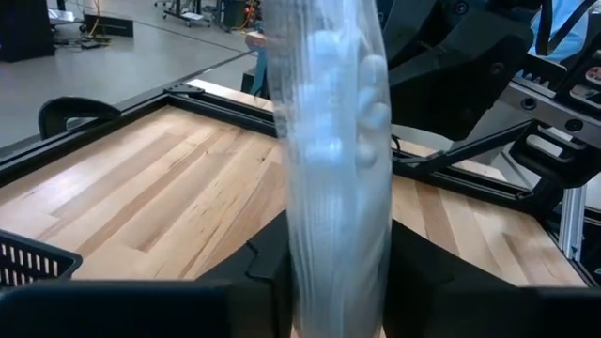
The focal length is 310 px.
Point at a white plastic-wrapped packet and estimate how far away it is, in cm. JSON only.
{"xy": [326, 60], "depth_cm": 6.6}
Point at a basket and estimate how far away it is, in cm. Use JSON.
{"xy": [34, 261], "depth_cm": 22.3}
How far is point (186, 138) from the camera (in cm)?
50.5
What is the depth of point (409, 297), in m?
0.068
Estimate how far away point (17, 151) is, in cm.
35.9
